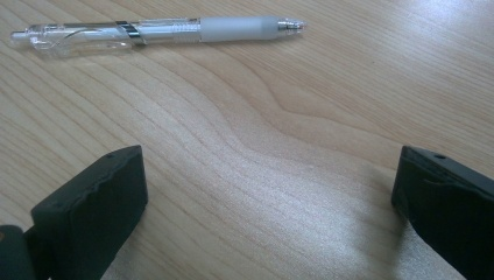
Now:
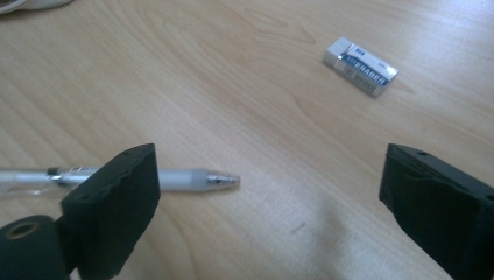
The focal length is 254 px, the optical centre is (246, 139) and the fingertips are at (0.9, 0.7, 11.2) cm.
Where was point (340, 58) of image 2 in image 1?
out of view
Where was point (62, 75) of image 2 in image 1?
out of view
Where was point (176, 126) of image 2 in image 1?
out of view
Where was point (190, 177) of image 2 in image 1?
[260, 23]
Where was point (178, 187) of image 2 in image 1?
[247, 35]
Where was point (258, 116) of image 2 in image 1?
out of view
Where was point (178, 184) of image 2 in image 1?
[248, 32]
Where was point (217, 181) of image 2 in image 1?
[286, 26]
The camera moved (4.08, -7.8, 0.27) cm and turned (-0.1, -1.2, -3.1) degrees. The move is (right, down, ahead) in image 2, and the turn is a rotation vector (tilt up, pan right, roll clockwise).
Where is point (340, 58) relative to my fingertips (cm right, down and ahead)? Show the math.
In image 1: out of view, so can't triangulate
Depth by eye ≈ 16.0 cm
Right of the camera = (x − centre x) × depth / focal length = (340 − 246) × 16.0 / 254 = 5.9 cm
Down from the camera = (y − centre y) × depth / focal length = (58 − 139) × 16.0 / 254 = -5.1 cm
Offset = (right, down, depth) − fingertips = (5.9, -5.1, 16.0) − (0.9, 0.7, 11.2) = (5.0, -5.8, 4.8) cm
Is that point where the fingertips would close? no
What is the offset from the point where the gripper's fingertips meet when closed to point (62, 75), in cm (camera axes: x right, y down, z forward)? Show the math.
In image 1: out of view, so can't triangulate
Depth by eye ≈ 16.7 cm
Right of the camera = (x − centre x) × depth / focal length = (62 − 246) × 16.7 / 254 = -12.1 cm
Down from the camera = (y − centre y) × depth / focal length = (75 − 139) × 16.7 / 254 = -4.2 cm
Offset = (right, down, depth) − fingertips = (-12.1, -4.2, 16.7) − (0.9, 0.7, 11.2) = (-13.0, -4.9, 5.5) cm
Is that point where the fingertips would close? no
